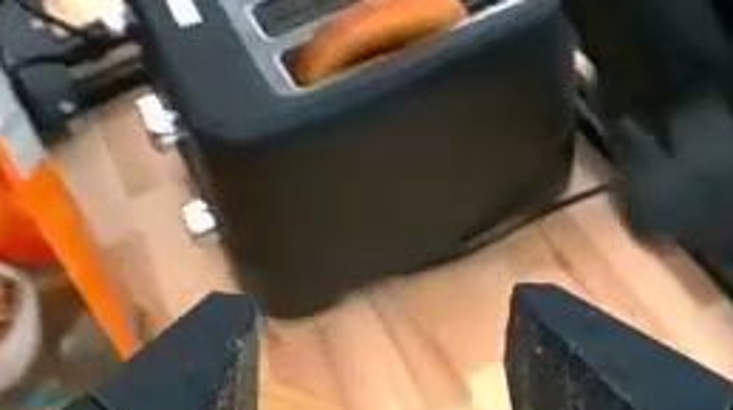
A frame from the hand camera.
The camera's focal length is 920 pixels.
The camera sees pixel (355, 29) at a depth of forty-seven centimetres.
As the crow flies, pixel (389, 69) to pixel (355, 29) is three centimetres.
The distance separating pixel (205, 318) and pixel (380, 408) is roughly forty-four centimetres.
The estimated depth of pixel (389, 69) from the camera is forty-six centimetres.
Comparing how far pixel (649, 210) and pixel (205, 318) are from the camera, the farther is pixel (649, 210).
The camera is separated from pixel (468, 343) by fifty-five centimetres.
